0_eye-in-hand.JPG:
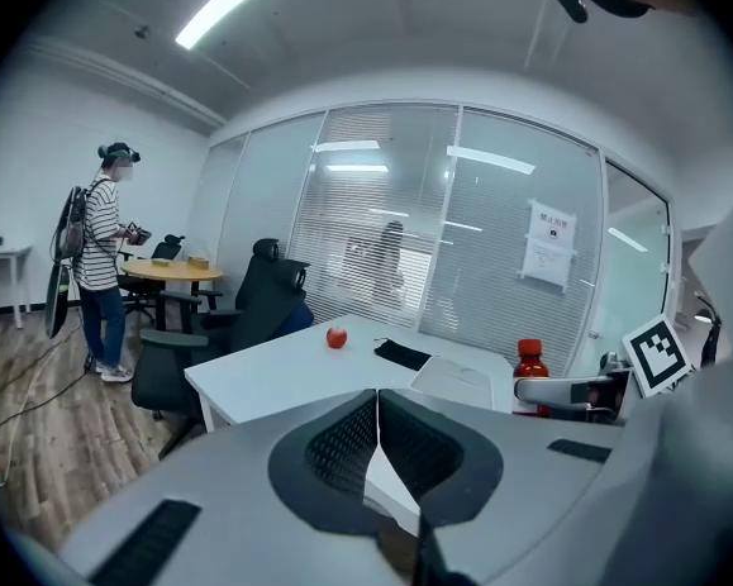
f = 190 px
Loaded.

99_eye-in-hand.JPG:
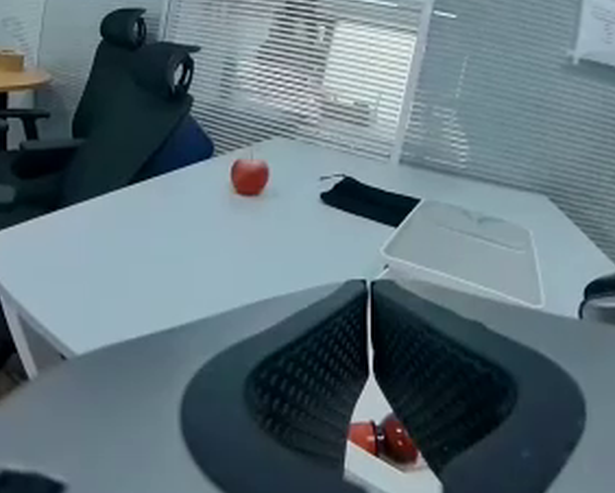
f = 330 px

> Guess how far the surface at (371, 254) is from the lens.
I'd estimate 0.543 m.
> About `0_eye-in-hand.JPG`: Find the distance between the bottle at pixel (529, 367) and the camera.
Its depth is about 0.171 m.
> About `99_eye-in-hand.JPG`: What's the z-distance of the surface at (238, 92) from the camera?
Around 1.143 m.
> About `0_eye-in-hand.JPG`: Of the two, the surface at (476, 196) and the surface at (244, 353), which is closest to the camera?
The surface at (244, 353), I think.
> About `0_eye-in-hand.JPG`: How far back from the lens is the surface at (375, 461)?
Its depth is about 0.254 m.
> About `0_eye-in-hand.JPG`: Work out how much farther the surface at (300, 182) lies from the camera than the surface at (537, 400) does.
Just about 1.208 m.
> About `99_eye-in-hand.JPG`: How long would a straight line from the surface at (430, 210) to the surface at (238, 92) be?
About 0.932 m, straight-line.
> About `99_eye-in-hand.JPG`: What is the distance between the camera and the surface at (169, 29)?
About 1.114 m.
